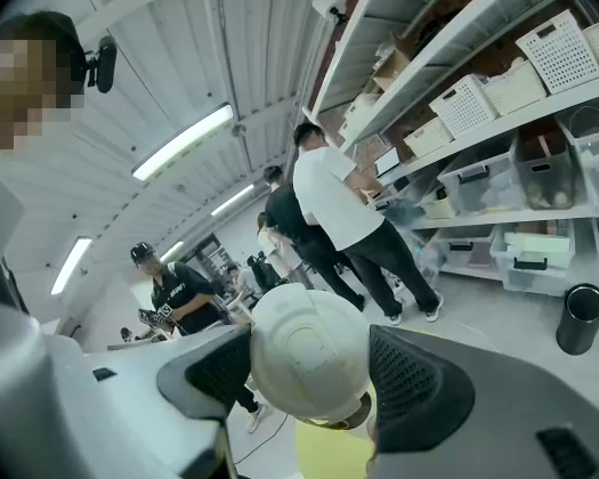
(1) Find out if pixel x=346, y=175 is farther than 0.6 meters from the camera
(yes/no)
Solution: Yes
(2) Which of the two, pixel x=404, y=149 or pixel x=349, y=201, is further from the camera?
Solution: pixel x=404, y=149
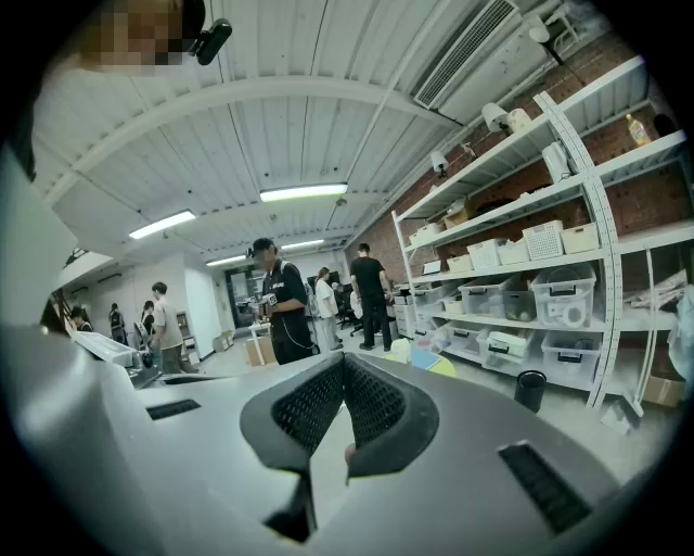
(3) Find out if pixel x=373, y=305 is farther than 1 meter from the camera
(yes/no)
Solution: Yes
(4) Which of the two, pixel x=357, y=133 or pixel x=222, y=293, is further from the camera?
Solution: pixel x=222, y=293
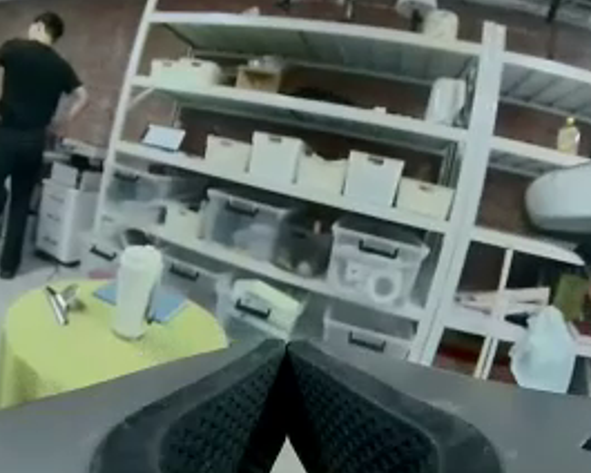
(5) Find out if pixel x=166, y=54 is farther than 6 meters from the camera
(yes/no)
Solution: No
(6) Which of the two, pixel x=373, y=14 or pixel x=291, y=275, is further from the camera?
Solution: pixel x=373, y=14
